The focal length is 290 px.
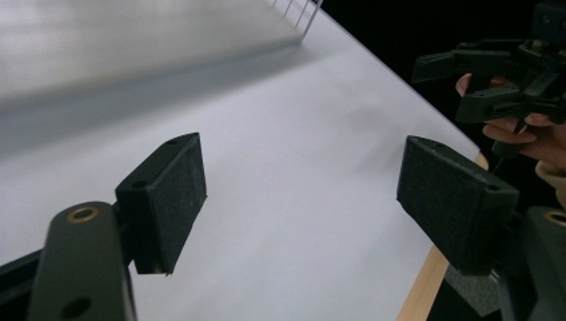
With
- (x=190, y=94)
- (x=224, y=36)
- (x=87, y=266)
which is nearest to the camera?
(x=87, y=266)

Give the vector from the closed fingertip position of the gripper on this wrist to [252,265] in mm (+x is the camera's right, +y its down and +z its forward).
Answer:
(-26, 79, 98)

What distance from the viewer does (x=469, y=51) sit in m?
0.283

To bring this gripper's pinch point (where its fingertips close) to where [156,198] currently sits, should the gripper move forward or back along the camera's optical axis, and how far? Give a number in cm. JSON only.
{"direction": "back", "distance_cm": 3.4}

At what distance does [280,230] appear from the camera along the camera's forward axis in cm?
23.1

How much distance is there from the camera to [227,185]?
237 mm

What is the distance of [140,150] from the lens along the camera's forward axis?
225 mm

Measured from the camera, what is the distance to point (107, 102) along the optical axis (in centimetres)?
23.7

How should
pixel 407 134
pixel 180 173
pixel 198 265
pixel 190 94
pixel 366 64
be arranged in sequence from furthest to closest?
1. pixel 366 64
2. pixel 407 134
3. pixel 190 94
4. pixel 198 265
5. pixel 180 173

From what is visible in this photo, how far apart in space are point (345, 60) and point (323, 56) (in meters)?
0.041

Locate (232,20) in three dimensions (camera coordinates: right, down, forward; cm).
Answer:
(-6.3, -17.6, 36.2)

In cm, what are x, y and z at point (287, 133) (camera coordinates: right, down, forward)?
(0.5, -2.9, 30.2)

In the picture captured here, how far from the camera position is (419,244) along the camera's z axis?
0.931 feet

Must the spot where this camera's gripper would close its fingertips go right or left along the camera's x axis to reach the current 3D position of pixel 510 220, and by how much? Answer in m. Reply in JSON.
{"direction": "right", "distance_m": 0.053}

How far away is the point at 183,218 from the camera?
0.294ft

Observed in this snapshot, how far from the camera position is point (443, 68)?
0.926ft

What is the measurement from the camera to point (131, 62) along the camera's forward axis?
0.259 meters

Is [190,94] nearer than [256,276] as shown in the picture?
No

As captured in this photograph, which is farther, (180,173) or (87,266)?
(180,173)

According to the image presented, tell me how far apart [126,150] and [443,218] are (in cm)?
21.6

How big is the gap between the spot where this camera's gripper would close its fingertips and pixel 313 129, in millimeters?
218

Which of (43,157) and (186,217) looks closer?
(186,217)

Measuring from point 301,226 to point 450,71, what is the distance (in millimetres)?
212

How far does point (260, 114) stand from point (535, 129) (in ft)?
0.968

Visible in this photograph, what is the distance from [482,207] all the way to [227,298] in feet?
0.536

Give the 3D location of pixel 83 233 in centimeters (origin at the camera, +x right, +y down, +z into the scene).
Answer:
(-4.4, 1.6, 6.3)

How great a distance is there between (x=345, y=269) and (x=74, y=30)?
1.021 feet
